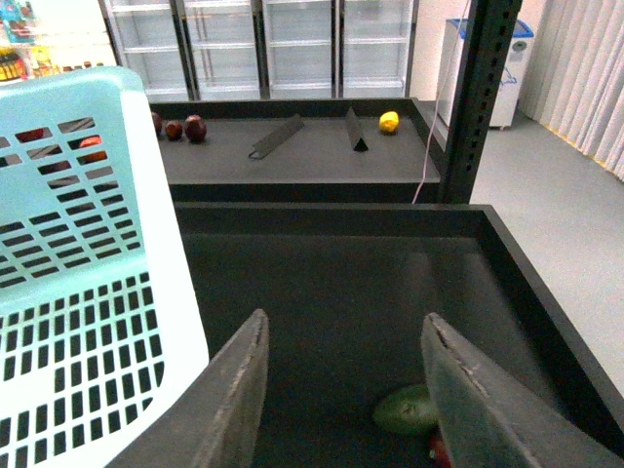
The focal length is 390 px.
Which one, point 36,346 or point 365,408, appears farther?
point 365,408

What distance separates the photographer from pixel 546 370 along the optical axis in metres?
0.557

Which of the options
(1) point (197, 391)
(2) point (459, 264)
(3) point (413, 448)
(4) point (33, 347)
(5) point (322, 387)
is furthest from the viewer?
(2) point (459, 264)

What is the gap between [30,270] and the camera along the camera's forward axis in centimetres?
37.6

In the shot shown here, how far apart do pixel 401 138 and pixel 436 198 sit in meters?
0.498

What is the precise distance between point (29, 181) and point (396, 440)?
47.7 cm

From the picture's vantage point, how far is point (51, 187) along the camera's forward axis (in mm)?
335

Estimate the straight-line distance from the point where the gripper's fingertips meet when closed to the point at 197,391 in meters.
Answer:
0.043

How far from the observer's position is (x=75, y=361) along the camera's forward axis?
34.7 centimetres

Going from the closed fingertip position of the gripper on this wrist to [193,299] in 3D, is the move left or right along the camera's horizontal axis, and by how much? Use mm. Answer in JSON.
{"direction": "left", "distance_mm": 59}

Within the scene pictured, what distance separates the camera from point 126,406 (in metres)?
0.322

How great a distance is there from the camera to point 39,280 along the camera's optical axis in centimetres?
38.8

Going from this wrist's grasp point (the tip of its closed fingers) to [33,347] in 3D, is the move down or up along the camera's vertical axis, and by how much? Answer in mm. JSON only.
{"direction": "down", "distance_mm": 79}

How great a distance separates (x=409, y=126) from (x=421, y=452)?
4.006ft

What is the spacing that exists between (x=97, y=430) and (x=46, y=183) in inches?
8.21

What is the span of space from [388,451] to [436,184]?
2.011 feet

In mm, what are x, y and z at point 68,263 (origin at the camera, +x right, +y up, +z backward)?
(-247, -25, -392)

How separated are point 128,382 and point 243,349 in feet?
1.022

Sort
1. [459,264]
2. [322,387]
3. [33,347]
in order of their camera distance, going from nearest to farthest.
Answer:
1. [33,347]
2. [322,387]
3. [459,264]

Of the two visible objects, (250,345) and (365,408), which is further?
(365,408)

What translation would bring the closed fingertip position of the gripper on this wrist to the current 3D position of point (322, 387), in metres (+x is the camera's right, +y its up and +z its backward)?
(0.007, -0.186, -0.443)

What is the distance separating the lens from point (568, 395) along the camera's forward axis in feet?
1.661

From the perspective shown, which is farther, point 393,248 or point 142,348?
point 393,248

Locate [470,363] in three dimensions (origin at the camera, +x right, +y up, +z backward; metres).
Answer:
(0.032, -0.025, -0.077)

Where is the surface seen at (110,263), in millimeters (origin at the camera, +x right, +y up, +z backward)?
(-211, -26, -405)

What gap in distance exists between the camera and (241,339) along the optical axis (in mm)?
84

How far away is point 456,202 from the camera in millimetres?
861
